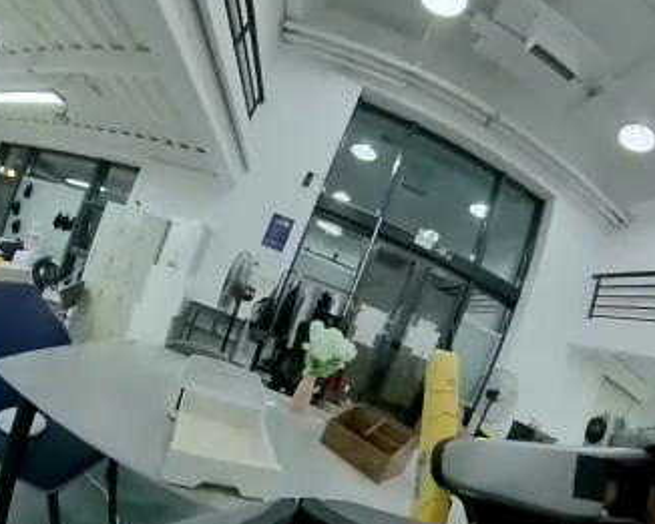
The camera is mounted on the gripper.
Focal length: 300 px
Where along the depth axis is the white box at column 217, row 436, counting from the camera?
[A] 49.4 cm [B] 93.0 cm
A
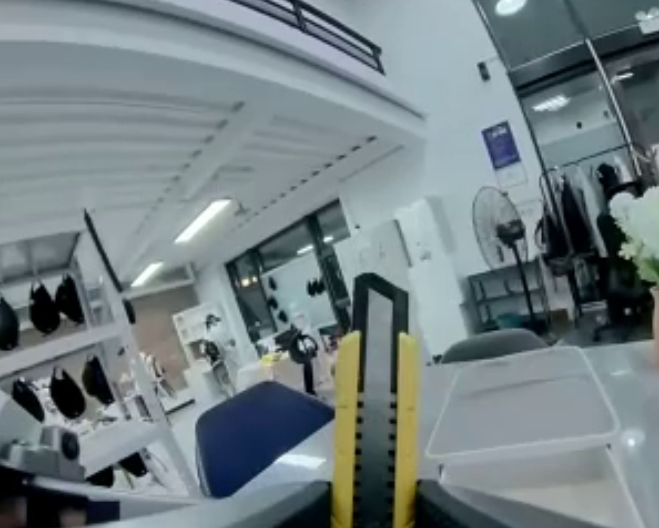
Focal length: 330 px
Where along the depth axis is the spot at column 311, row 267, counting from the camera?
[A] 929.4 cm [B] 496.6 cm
B
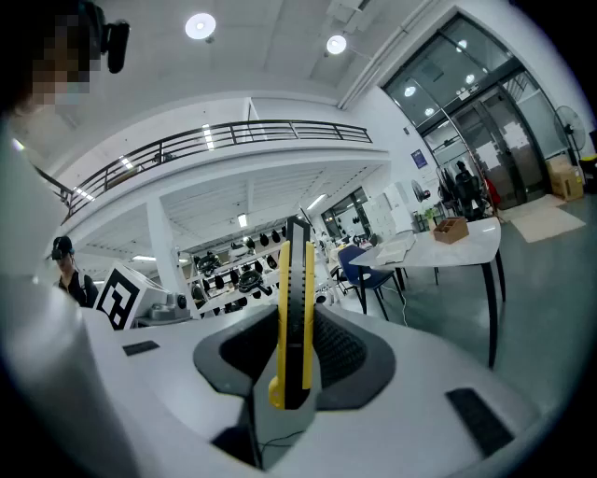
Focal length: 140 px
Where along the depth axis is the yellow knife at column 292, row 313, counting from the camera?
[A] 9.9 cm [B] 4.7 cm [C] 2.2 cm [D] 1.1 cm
A
